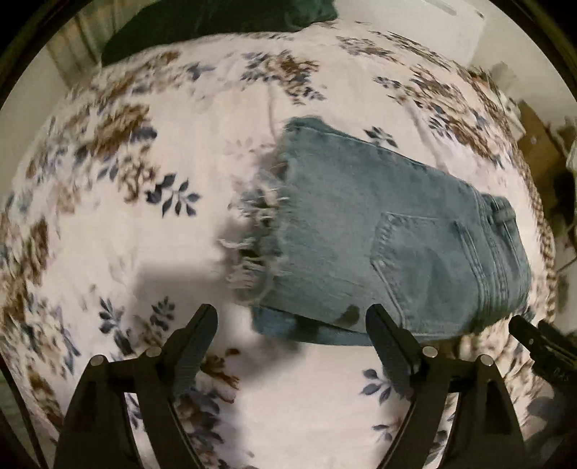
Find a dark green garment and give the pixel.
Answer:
(216, 18)

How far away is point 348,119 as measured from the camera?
0.980 ft

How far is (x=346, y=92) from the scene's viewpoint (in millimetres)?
327

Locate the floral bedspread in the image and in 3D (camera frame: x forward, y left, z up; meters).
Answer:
[144,201], at (0.219, 0.173, 0.050)

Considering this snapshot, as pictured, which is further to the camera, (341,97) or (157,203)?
(341,97)

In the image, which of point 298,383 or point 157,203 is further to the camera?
point 157,203

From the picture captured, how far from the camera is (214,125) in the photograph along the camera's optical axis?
26.6 cm

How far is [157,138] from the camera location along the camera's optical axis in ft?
0.832

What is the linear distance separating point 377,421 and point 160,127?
47.5cm

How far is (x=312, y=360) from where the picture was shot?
182mm

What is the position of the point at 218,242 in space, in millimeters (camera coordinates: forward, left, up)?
(211, 70, 1)

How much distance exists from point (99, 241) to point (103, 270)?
0.039m

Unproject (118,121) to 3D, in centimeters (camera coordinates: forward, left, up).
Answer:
(26.6, 31.5, 22.6)

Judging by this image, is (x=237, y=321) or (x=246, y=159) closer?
(x=237, y=321)

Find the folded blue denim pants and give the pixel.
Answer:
(390, 245)

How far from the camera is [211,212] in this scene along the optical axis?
221 mm

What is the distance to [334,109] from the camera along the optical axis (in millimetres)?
304

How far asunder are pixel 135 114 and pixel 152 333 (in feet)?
1.190

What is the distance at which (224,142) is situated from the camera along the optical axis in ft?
0.839

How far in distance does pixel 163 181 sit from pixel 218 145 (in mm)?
83
